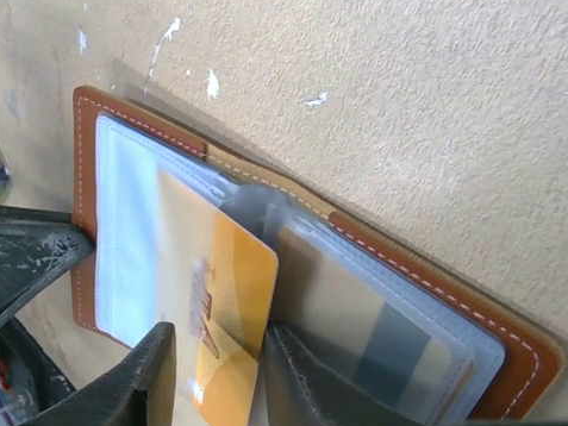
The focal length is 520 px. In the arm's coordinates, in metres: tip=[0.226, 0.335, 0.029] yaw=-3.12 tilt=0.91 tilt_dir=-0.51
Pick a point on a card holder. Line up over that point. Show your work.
Card holder: pixel (525, 374)
Where the gripper would land: (235, 323)
Gap right in the picture ≈ 0.073 m
Gap up in the picture ≈ 0.018 m (measured parallel to the ground, though from here the point appears below the landing spot)
Picture right, in the arm's axes = (cos(yaw), sin(yaw)) = (cos(-3.12), sin(-3.12)) = (-1.000, -0.022)
Picture up, in the arm's axes = (-sin(yaw), cos(yaw)) = (0.022, -1.000)
Move = gap right · picture right + gap up · picture up = 0.073 · (-1.000, -0.022) + 0.018 · (0.022, -1.000) = (-0.073, -0.020) m
Goal = tip + move = (0.226, 0.335) + (-0.073, -0.020) = (0.153, 0.315) m
Length of the move = √((-0.073)² + (-0.020)²) = 0.076 m
Lined up already (within 0.02 m)? 0.076 ≥ 0.02, so no
